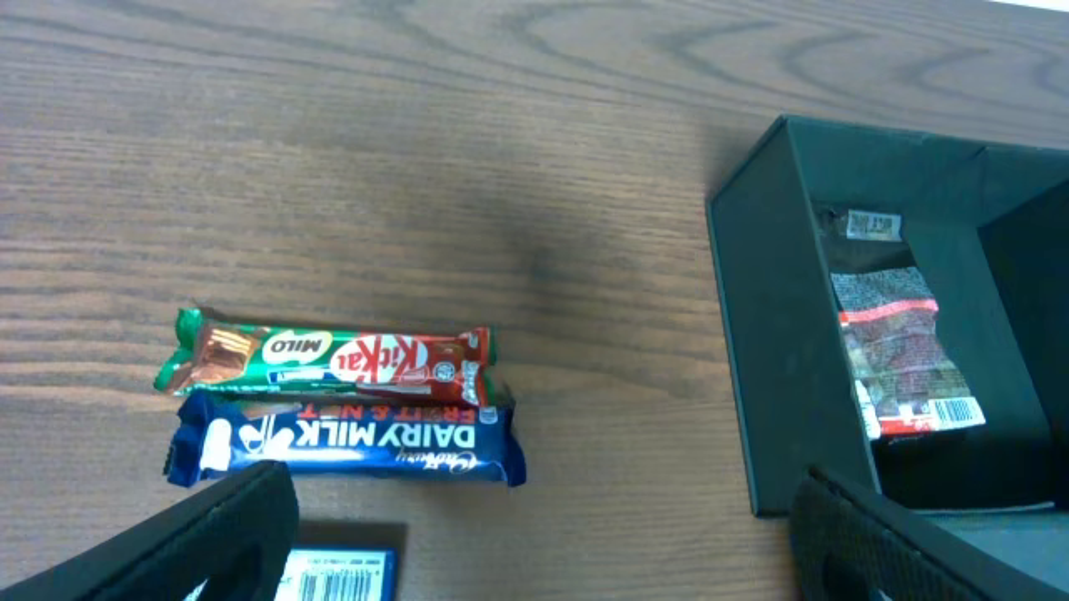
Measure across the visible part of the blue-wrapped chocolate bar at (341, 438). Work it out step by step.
Physical span ~ 13.6 cm
Edge pixels: (172, 438), (513, 438)
Apparent span = 513 - 172 = 341 px
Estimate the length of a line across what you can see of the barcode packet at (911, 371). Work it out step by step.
Physical span ~ 9.2 cm
Edge pixels: (888, 269), (926, 432)
Apparent span = sqrt((926 - 888)**2 + (432 - 269)**2) = 167 px
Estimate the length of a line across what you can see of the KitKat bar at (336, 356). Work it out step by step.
Physical span ~ 13.3 cm
Edge pixels: (175, 350), (491, 363)
Apparent span = sqrt((491 - 175)**2 + (363 - 350)**2) = 316 px
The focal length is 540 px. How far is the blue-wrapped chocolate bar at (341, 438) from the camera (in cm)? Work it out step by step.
Distance = focal length * physical span / apparent span = 540 * 13.6 / 341 = 21.5 cm
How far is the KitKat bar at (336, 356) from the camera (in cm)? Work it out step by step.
Distance = focal length * physical span / apparent span = 540 * 13.3 / 316 = 22.7 cm
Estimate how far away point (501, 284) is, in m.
0.284
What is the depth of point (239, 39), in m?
0.311
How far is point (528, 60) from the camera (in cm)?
34.8
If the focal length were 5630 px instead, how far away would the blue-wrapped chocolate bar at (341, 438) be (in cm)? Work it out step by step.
Distance = focal length * physical span / apparent span = 5630 * 13.6 / 341 = 224.5 cm
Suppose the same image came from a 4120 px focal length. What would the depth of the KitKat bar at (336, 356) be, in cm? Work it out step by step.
Distance = focal length * physical span / apparent span = 4120 * 13.3 / 316 = 173.4 cm
